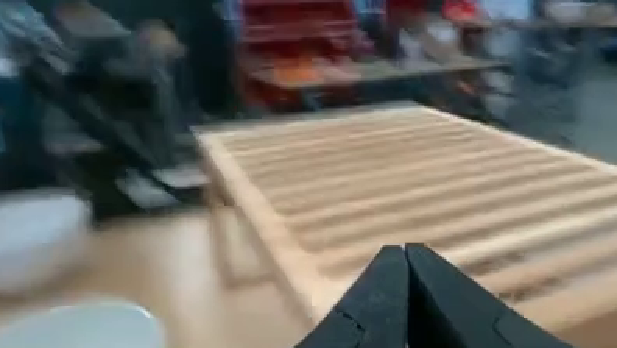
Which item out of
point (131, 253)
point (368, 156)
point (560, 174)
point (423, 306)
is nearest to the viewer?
point (423, 306)

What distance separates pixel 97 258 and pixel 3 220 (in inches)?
4.11

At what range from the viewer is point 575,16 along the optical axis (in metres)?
3.902

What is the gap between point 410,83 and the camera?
10.883 ft

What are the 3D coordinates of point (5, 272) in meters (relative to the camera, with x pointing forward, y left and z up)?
(0.534, 0.305, -0.099)

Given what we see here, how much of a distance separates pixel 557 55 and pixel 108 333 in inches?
168.54

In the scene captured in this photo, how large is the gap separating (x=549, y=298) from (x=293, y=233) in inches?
4.70

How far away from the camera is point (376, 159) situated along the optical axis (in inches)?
13.57

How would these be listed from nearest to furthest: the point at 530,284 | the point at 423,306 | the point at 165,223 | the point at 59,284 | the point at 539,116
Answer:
the point at 423,306
the point at 530,284
the point at 59,284
the point at 165,223
the point at 539,116

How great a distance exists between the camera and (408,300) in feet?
0.271

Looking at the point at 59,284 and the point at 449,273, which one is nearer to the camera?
the point at 449,273

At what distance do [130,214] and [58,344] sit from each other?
36.0 centimetres

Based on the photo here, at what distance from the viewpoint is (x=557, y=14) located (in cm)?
386.1

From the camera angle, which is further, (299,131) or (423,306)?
(299,131)

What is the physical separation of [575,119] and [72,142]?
165.98 inches

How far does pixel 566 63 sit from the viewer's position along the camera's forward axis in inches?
155.93

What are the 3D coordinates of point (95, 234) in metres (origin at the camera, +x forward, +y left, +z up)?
(0.686, 0.277, -0.080)

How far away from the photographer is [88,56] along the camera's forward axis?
59.3cm

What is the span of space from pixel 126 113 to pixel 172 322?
235 millimetres

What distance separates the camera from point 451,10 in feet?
11.018

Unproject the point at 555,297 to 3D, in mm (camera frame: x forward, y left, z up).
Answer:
(180, -92, -46)

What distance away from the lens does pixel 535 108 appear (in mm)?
3956

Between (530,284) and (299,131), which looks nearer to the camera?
(530,284)
